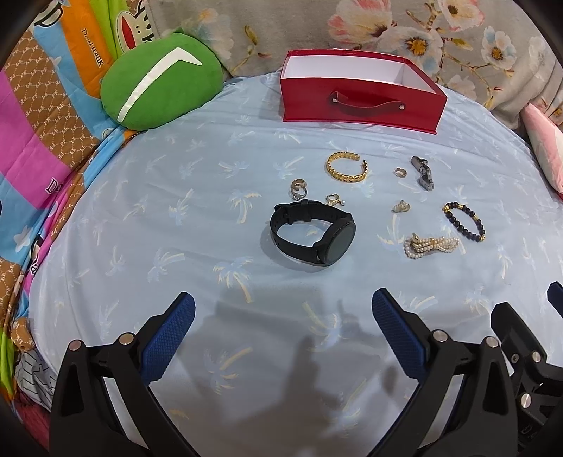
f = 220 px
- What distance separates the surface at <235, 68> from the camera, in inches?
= 20.8
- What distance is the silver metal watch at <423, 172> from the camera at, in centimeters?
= 26.7
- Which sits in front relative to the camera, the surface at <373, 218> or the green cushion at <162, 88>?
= surface at <373, 218>
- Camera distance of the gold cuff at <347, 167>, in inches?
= 11.3
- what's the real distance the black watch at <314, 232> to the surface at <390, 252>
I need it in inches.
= 3.3
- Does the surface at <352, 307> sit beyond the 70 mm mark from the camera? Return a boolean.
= true
